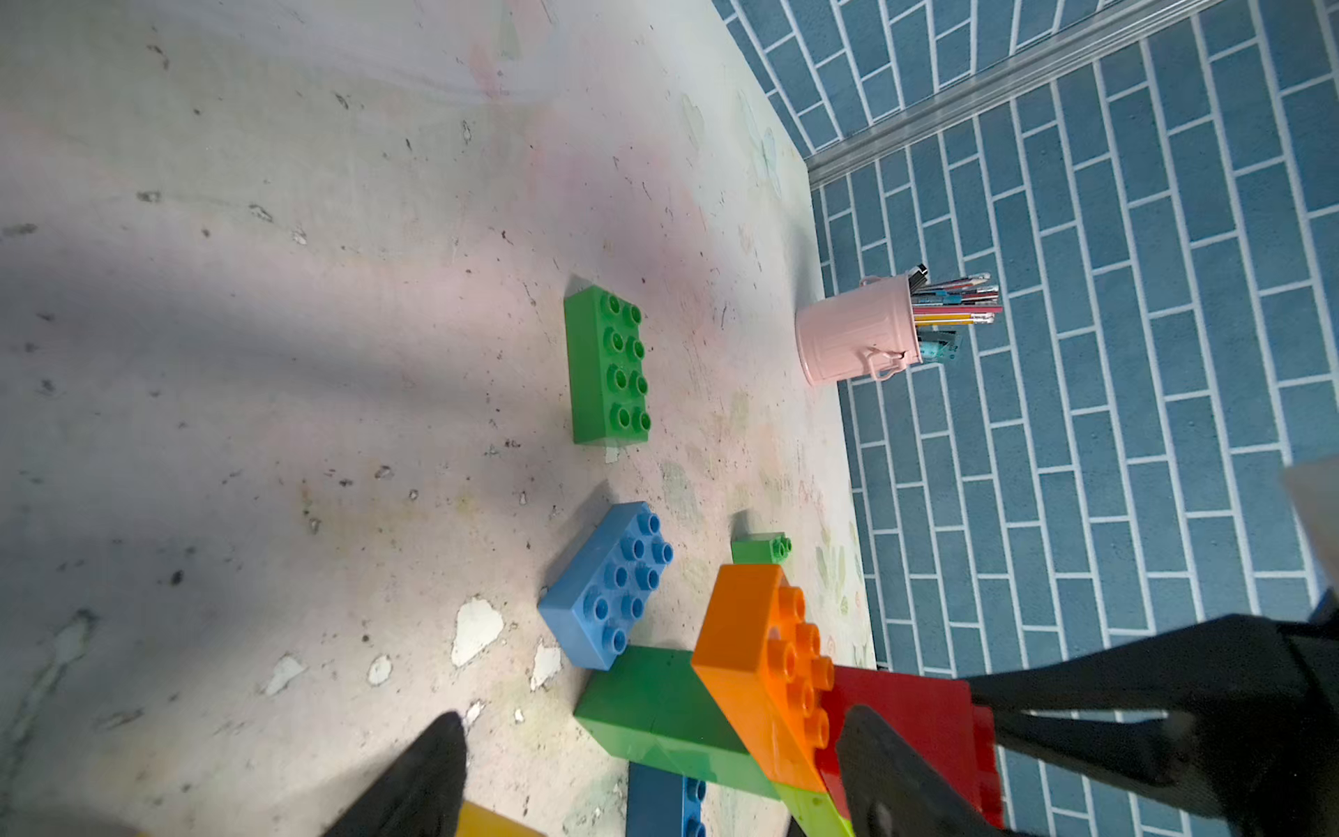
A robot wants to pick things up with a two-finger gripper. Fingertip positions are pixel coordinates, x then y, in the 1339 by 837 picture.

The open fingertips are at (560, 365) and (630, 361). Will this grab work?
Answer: Yes

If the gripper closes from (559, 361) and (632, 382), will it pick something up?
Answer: Yes

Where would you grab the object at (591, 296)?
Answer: [[582, 282], [616, 460]]

